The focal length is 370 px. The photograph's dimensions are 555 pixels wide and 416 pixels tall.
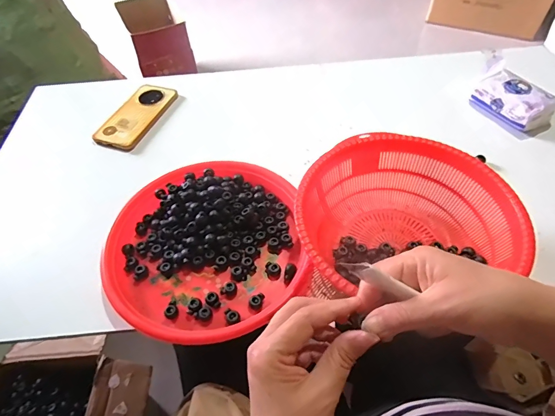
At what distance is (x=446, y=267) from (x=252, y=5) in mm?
2180

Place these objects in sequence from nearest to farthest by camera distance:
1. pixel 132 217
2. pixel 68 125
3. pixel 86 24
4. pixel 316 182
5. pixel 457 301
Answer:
pixel 457 301 < pixel 316 182 < pixel 132 217 < pixel 68 125 < pixel 86 24

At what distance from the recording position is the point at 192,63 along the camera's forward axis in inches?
52.05

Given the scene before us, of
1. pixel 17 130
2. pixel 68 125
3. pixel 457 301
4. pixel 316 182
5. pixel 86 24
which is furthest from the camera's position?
pixel 86 24

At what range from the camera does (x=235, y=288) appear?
1.377ft

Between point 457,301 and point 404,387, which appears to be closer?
point 457,301

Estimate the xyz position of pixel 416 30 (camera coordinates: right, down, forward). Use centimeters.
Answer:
(66.2, -84.4, 174.0)

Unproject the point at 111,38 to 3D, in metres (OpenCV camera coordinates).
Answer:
(-0.786, -0.803, 1.737)

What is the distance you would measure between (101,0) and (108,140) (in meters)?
1.812

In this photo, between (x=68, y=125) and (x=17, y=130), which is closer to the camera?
(x=17, y=130)

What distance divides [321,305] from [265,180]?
283 mm

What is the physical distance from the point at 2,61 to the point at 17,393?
0.678 meters

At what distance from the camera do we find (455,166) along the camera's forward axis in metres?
0.441

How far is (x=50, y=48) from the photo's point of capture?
2.825 ft

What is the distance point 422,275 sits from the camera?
0.261 m

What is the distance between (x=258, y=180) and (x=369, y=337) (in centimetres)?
31.3

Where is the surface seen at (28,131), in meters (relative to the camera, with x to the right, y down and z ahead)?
(-0.408, -0.126, 0.601)

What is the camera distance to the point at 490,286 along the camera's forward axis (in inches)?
9.35

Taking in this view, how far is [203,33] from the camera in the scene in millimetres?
1939

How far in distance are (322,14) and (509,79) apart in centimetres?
169.1

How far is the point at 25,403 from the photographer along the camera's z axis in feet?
1.868

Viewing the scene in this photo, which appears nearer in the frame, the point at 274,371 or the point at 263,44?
the point at 274,371

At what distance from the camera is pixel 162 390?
819 millimetres
